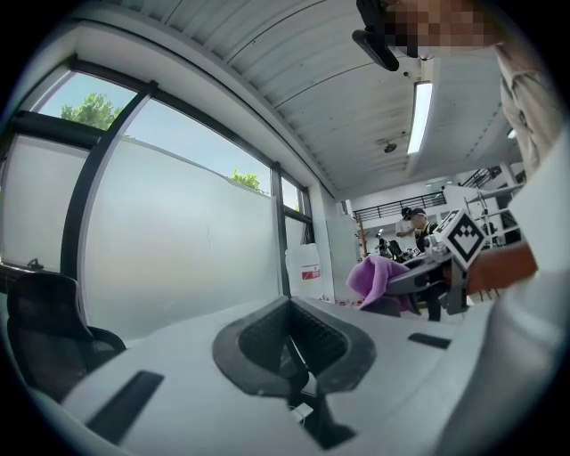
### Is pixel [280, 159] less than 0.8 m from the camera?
nope

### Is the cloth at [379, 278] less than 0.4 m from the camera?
yep

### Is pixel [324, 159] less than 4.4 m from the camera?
yep

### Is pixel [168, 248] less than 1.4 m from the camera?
yep

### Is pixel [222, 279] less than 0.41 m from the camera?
nope

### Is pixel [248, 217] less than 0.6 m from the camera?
nope

